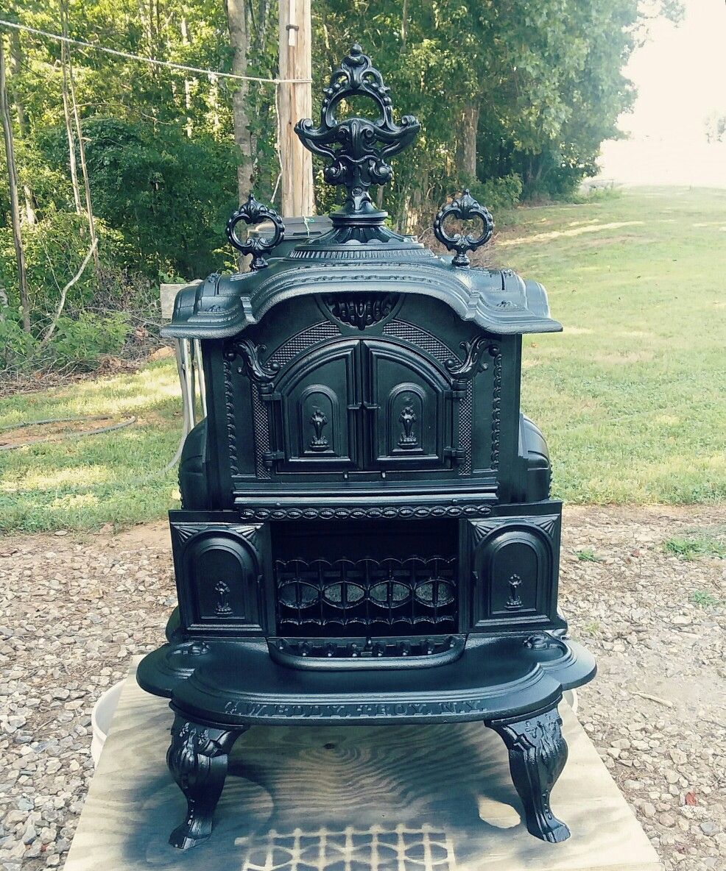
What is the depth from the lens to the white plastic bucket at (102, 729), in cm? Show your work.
Edge pixels: (121, 681), (94, 767)
Actual span across the view ≈ 29.0 cm
Span in the image = √((121 - 94)² + (767 - 681)²) = 90 px
Focal length ≈ 780 px
Distance = focal length × actual span / span in the image = 780 × 29.0 / 90 = 251.3 cm
